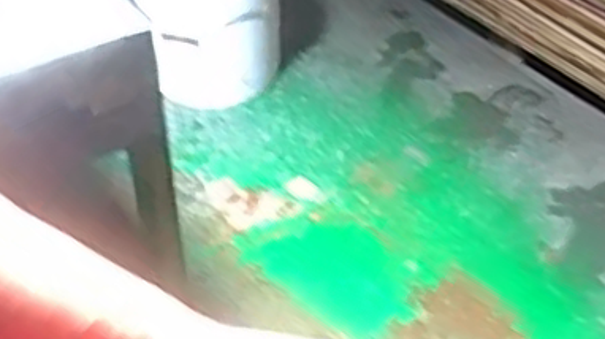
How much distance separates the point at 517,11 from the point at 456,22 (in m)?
0.261

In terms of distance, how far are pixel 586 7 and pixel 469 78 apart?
35.6cm

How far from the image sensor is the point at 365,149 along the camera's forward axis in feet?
5.693

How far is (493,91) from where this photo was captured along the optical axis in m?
1.896

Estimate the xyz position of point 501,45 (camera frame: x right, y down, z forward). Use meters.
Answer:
(0.429, -0.269, 1.953)

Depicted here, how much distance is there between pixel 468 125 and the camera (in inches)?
70.51

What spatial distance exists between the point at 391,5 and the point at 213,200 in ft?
2.549

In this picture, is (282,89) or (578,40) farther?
(282,89)

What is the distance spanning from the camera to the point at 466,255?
60.96 inches

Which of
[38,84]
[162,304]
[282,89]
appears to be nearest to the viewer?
[162,304]

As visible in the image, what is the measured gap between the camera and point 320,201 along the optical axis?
5.439ft

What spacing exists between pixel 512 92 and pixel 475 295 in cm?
52.7

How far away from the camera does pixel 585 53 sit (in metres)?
1.710

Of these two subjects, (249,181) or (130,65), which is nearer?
(130,65)

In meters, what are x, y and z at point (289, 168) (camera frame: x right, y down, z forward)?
(-0.024, -0.002, 1.734)

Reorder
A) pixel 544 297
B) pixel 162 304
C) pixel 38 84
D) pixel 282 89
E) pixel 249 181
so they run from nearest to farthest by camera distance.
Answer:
pixel 162 304, pixel 38 84, pixel 544 297, pixel 249 181, pixel 282 89

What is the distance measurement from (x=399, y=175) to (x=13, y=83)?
3.311 feet

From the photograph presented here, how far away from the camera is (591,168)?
1672 mm

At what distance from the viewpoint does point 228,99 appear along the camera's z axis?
200.6 centimetres

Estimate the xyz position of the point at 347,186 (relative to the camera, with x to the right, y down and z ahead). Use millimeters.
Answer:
(83, 30, 1680)

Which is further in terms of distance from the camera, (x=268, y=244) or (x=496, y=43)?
(x=496, y=43)

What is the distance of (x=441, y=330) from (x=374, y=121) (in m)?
0.509

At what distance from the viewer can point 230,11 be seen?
1669 millimetres
